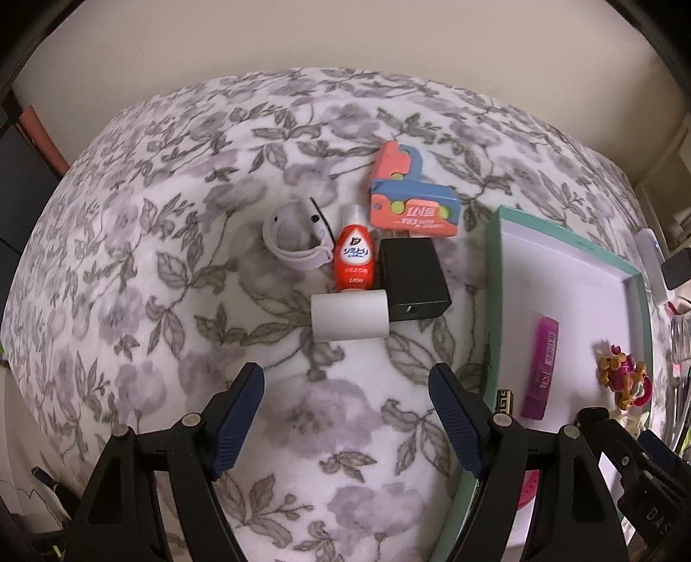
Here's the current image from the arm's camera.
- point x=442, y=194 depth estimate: 18 centimetres
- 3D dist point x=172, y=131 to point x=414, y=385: 47 centimetres
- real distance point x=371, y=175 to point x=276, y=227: 9 centimetres
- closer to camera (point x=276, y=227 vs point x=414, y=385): point x=414, y=385
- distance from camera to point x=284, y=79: 32 centimetres
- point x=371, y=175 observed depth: 21 centimetres
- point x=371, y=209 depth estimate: 19 centimetres
